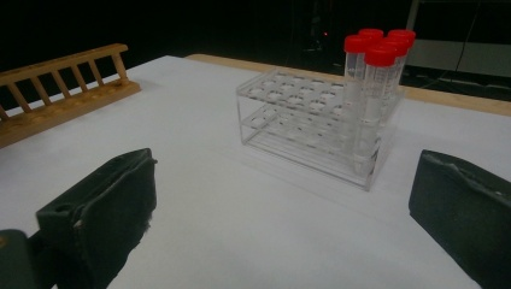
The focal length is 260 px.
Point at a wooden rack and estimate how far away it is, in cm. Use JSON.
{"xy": [23, 123], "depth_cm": 38.6}
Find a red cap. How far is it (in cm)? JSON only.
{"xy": [380, 53], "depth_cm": 18.5}
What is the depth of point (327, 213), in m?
0.228
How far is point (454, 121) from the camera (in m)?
0.332
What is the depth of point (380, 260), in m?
0.189
